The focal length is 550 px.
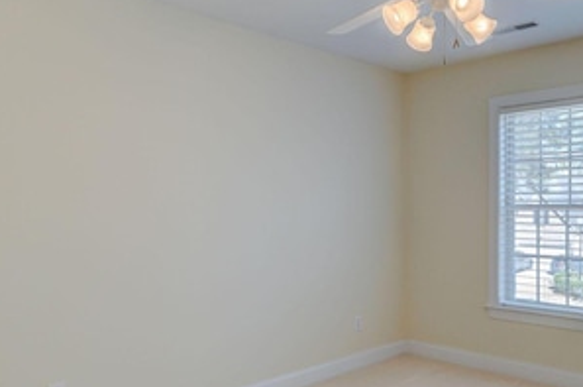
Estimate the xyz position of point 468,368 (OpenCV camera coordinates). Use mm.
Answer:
(1348, 1331, 3984)

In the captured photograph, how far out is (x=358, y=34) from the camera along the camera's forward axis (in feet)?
11.7

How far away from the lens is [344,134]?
4.16 metres

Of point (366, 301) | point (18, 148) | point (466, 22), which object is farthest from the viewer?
point (366, 301)

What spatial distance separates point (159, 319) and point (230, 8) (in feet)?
5.83

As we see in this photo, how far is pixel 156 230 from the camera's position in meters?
3.24

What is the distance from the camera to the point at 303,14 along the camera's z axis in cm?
328

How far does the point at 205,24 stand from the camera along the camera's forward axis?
3439 millimetres

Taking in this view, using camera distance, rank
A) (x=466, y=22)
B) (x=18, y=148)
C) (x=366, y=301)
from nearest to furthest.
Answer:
1. (x=466, y=22)
2. (x=18, y=148)
3. (x=366, y=301)

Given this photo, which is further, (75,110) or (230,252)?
(230,252)

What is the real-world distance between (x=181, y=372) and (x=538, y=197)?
2.59m

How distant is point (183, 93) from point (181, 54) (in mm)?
219

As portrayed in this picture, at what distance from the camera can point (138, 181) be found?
318cm

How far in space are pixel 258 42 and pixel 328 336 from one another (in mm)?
2087

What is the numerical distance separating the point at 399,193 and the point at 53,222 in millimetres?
2602

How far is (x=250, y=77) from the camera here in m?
3.63

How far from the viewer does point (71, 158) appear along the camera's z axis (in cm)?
298

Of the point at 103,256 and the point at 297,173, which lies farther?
the point at 297,173

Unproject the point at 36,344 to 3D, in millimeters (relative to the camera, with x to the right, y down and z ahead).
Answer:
(-1160, 719, 2863)

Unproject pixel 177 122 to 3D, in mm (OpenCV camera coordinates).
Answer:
(-604, -392, 3324)

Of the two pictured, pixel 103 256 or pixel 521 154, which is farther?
pixel 521 154

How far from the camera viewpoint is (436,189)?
434 cm

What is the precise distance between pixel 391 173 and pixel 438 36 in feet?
4.14
